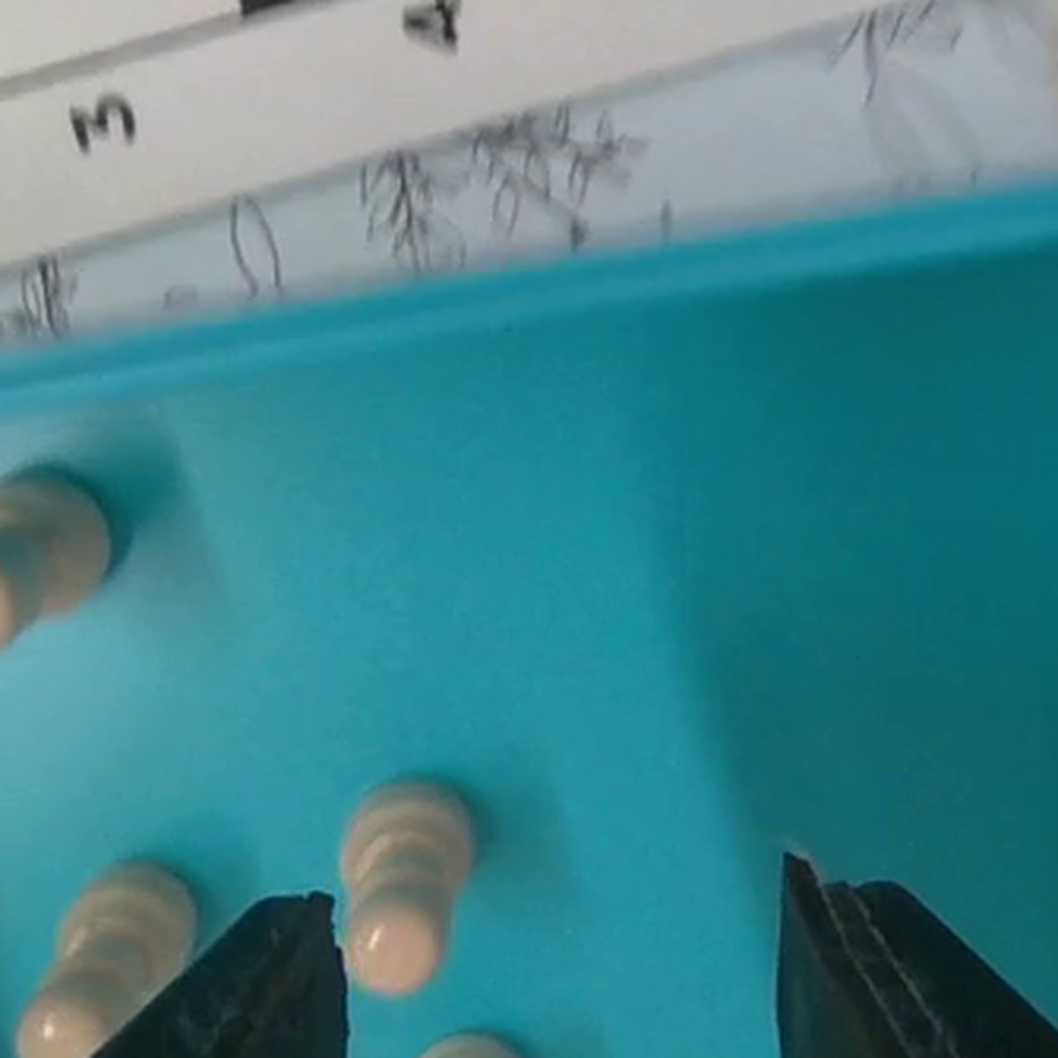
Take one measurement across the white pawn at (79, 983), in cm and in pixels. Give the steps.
Real size ≈ 2.7 cm
Edge pixels: (16, 1048), (181, 882)
Size in the image = √((181 - 16)² + (1048 - 882)²) = 234 px
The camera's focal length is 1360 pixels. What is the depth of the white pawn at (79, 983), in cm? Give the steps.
Depth = focal length × real size / size in the image = 1360 × 2.7 / 234 = 15.7 cm
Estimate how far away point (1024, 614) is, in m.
0.161
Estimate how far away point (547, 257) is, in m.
0.152
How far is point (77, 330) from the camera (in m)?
0.151
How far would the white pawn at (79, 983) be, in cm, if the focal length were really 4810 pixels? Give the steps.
Depth = focal length × real size / size in the image = 4810 × 2.7 / 234 = 55.5 cm
